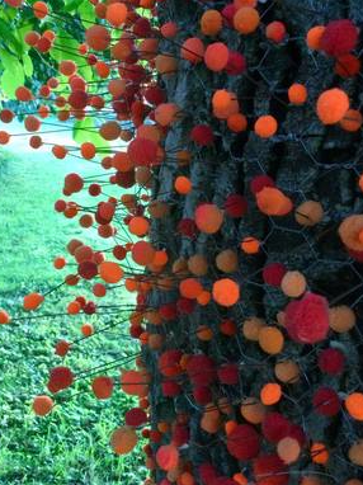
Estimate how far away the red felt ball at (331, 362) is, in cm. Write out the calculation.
Edges: (331, 347), (331, 375)
Real size ≈ 2.4 cm
Size in pixels = 375 - 347 = 28 px
Focal length ≈ 580 px
Depth = focal length × real size / size in pixels = 580 × 2.4 / 28 = 49.7 cm
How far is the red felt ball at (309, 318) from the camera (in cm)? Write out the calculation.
Edges: (308, 292), (309, 344)
Real size ≈ 3.6 cm
Size in pixels = √((309 - 308)² + (344 - 292)²) = 52 px
Depth = focal length × real size / size in pixels = 580 × 3.6 / 52 = 40.2 cm
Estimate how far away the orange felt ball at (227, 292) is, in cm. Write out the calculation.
Edges: (226, 277), (226, 307)
Real size ≈ 2.4 cm
Size in pixels = 307 - 277 = 30 px
Depth = focal length × real size / size in pixels = 580 × 2.4 / 30 = 46.4 cm
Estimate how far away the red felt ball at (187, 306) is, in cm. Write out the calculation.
Edges: (176, 305), (195, 305)
Real size ≈ 2.0 cm
Size in pixels = 195 - 176 = 19 px
Depth = focal length × real size / size in pixels = 580 × 2.0 / 19 = 61.1 cm
